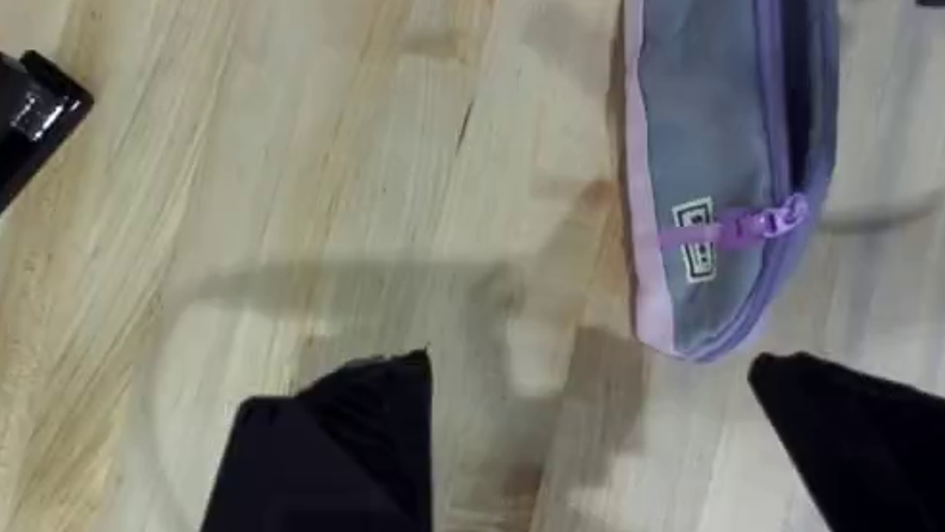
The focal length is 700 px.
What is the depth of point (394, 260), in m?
0.388
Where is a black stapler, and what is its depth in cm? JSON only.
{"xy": [2, 108], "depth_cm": 34.2}
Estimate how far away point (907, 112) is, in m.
0.405
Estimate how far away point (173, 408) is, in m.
0.379
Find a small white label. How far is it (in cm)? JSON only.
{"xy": [694, 214], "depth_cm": 32.6}
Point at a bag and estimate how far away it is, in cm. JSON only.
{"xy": [728, 25], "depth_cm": 31.1}
